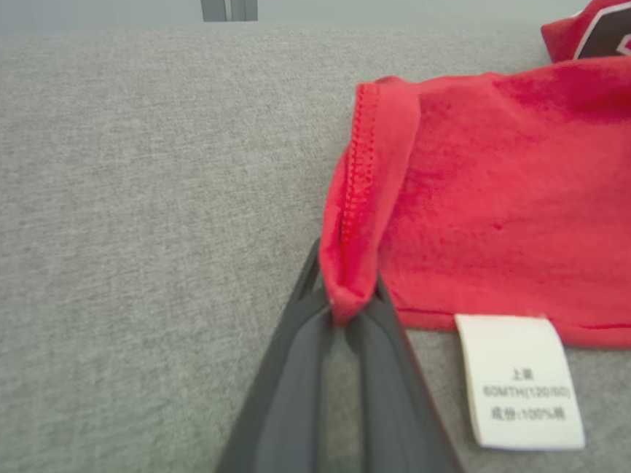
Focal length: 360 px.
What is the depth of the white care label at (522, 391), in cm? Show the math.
Actual span: about 3.2 cm
Edges: (512, 316), (530, 450)
Apparent span = sqrt((530 - 512)^2 + (450 - 316)^2) = 135 px
Depth = focal length * actual span / apparent span = 360 * 3.2 / 135 = 8.5 cm
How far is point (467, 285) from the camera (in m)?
0.10
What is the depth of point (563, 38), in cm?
18.6
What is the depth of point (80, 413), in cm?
7.6
